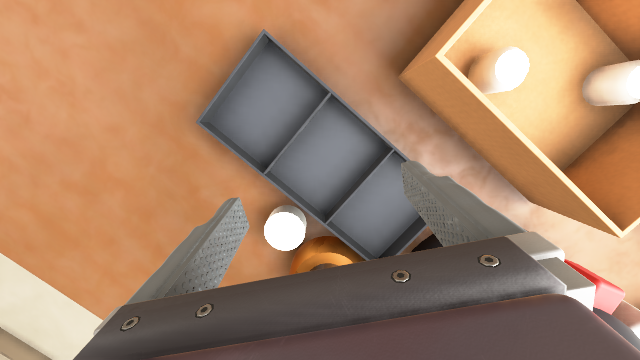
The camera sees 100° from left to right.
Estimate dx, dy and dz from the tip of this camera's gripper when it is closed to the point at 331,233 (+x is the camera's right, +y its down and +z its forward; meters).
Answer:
(0.017, 0.074, 0.244)

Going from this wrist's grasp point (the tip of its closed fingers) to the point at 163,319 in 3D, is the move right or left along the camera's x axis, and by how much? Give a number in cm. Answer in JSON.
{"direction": "left", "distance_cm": 4.2}

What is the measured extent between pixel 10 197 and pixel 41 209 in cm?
4.9

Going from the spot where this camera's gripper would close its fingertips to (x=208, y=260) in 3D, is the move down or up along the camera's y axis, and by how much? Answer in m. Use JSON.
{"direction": "down", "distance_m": 0.028}

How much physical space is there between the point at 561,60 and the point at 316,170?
364 millimetres

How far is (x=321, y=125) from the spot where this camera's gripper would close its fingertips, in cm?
22.2

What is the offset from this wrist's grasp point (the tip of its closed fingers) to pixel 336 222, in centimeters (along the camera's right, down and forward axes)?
(2.4, 5.5, 23.5)

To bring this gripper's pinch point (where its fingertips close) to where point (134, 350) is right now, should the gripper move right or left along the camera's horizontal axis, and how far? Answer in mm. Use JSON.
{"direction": "left", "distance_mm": 44}

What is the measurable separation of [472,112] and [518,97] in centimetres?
14.3

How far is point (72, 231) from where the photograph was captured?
1.430 ft

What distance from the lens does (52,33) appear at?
37.2 centimetres

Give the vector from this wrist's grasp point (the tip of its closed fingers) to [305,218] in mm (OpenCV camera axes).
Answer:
(-24, 49, 233)

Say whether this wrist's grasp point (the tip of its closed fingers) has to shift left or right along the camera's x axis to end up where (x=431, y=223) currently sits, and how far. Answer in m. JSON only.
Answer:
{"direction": "right", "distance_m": 0.055}

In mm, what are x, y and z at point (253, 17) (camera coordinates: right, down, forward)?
(-90, -219, 363)

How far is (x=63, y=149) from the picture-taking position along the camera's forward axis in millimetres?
407

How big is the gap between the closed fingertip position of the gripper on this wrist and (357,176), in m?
0.226

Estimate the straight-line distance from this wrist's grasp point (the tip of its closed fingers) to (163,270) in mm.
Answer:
102

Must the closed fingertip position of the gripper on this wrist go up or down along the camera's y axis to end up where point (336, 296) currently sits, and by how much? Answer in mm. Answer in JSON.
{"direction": "down", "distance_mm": 16}

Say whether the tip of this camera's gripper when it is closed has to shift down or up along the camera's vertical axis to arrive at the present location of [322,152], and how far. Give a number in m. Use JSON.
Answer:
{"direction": "up", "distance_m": 0.052}

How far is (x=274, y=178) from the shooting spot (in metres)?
0.393
